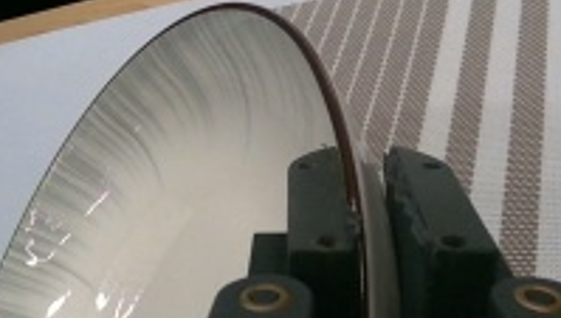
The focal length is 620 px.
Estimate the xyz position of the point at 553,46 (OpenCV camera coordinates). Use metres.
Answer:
(0.109, -0.045, 0.238)

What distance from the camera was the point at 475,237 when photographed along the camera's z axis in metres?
0.076

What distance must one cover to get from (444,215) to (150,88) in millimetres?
120

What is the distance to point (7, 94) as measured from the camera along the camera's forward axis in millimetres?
437

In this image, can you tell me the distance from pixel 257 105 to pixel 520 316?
0.113 m

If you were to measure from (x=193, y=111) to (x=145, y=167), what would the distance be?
0.074 ft

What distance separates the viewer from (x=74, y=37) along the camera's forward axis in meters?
0.458

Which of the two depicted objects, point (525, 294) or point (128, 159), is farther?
point (128, 159)

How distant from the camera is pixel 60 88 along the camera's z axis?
40.6 cm

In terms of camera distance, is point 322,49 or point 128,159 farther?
point 322,49

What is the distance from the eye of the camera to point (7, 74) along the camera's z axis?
0.462 m

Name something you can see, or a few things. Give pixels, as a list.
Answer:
- plate (167, 249)

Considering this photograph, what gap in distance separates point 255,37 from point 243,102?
18 mm

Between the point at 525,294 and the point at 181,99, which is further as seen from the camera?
the point at 181,99

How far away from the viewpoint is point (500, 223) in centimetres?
19.3

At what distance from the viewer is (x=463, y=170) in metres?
0.215

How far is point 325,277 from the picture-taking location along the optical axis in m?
0.075

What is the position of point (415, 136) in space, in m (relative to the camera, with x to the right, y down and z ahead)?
(0.053, -0.009, 0.236)
